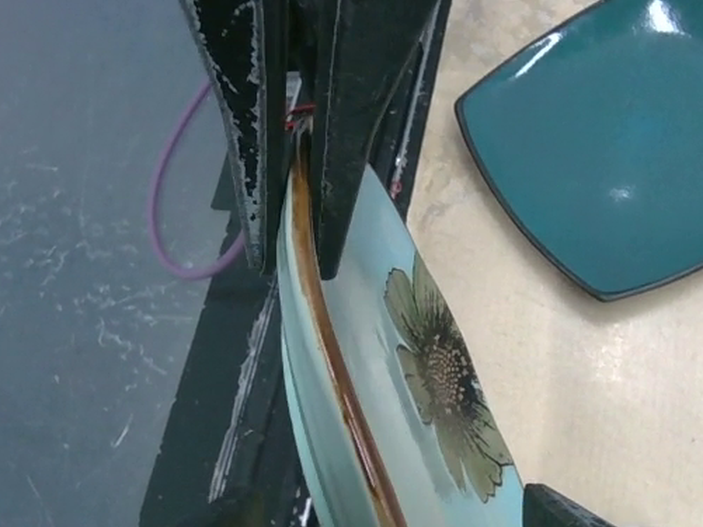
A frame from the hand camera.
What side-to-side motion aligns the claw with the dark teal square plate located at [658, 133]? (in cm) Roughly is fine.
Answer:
16 cm to the right.
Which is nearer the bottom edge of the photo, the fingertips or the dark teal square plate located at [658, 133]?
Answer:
The fingertips.
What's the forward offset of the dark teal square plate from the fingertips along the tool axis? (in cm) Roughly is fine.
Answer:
26 cm.
